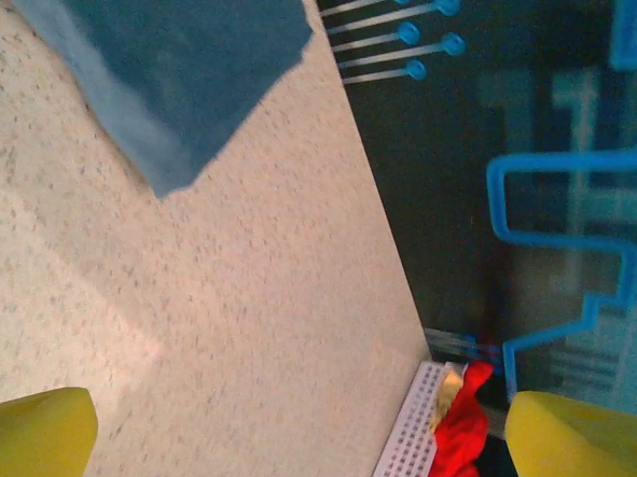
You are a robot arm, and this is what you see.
Q: Tell the distance of the fingers tips to the blue cloth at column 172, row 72. (in centimeters)
A: 23 cm.
